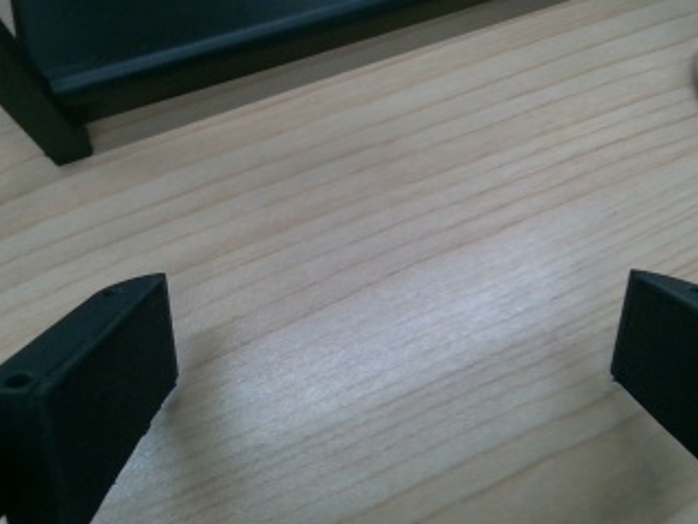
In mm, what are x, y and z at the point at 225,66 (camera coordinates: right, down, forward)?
(-25, -39, 94)

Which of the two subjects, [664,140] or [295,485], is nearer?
[295,485]

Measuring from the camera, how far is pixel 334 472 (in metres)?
0.065

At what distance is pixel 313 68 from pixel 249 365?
0.064 metres

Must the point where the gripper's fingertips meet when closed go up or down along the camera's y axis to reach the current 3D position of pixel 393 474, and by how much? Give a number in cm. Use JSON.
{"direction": "down", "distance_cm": 2.2}

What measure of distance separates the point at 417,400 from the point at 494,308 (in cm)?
1.9

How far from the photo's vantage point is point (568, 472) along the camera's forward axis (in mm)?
65

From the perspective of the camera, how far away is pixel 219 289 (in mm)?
78

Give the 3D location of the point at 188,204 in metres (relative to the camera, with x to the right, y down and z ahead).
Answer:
(-0.029, -0.010, 0.085)

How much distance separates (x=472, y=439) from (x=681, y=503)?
0.092ft

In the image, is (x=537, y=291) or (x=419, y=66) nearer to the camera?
(x=537, y=291)

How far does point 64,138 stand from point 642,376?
0.322 feet

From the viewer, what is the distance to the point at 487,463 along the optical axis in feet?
0.216

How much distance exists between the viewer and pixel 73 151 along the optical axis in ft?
0.288

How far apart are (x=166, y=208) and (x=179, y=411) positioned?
3.6 centimetres

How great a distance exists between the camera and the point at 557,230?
0.270ft

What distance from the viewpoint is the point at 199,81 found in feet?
0.313

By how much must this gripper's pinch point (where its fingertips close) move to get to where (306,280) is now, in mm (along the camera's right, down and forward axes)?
(-15, -4, -35)

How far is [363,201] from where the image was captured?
8.5 centimetres

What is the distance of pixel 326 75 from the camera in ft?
0.326

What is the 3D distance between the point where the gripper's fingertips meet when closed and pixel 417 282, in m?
0.036

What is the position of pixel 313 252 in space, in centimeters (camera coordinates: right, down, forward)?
(-0.6, -0.2, 8.1)

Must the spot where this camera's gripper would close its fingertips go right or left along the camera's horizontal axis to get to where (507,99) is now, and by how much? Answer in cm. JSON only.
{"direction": "right", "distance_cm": 2.4}

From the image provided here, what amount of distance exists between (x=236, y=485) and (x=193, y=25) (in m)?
0.092
